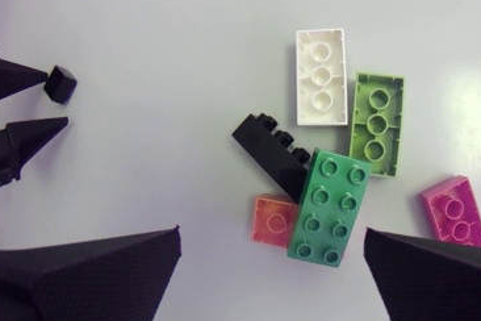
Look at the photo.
The long white brick at pixel (x=320, y=70) — how wide is it in reality (m)? Leave out the unit.

0.03

In this picture, how far from the camera is the long black brick at pixel (x=271, y=153) (m)? Leave out the unit.

0.18

Which one is less deep in the scene, the dark green brick at pixel (x=330, y=205) or the orange brick at pixel (x=267, y=217)?

dark green brick

